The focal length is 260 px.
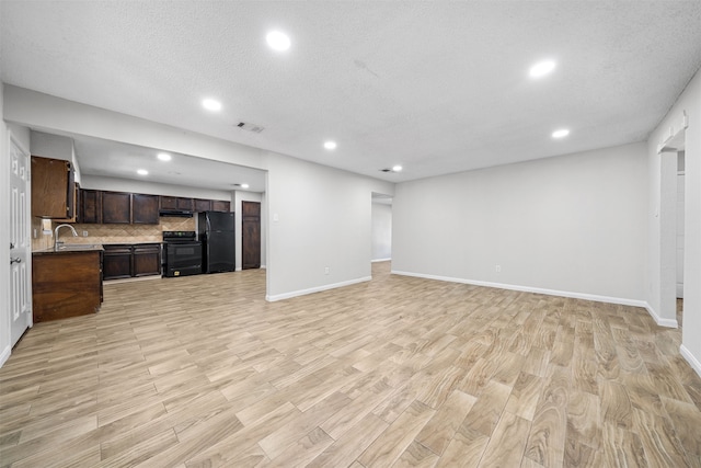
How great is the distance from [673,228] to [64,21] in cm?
603

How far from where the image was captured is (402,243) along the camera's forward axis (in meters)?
6.75

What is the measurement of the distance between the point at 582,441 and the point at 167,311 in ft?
14.8

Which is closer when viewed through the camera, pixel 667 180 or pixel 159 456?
pixel 159 456

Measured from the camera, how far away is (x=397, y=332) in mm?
2885

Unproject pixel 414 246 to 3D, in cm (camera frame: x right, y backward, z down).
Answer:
(163, -651, 31)

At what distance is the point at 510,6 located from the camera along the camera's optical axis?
1.48 meters

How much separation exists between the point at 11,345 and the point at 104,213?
4.57 metres

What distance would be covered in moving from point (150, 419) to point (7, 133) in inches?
117

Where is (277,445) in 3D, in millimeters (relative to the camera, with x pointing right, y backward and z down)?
(-386, -1356, 1120)

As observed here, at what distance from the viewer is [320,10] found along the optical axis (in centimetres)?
152

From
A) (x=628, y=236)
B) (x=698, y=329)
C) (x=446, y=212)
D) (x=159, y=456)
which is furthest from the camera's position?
(x=446, y=212)

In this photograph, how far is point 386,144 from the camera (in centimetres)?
389

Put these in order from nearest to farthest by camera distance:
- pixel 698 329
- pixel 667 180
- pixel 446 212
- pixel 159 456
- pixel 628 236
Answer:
pixel 159 456 < pixel 698 329 < pixel 667 180 < pixel 628 236 < pixel 446 212

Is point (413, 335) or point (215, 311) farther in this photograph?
point (215, 311)

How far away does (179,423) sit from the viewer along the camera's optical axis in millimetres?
1514

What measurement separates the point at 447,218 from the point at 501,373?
4264 mm

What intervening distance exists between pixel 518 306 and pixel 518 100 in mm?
2918

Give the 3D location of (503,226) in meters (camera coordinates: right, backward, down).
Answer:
(3.07, -5.14, -0.15)

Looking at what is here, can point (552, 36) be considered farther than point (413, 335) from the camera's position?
No

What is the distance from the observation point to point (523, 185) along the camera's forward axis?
4.91m

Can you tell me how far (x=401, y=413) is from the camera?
1599 millimetres

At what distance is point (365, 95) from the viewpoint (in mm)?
2488
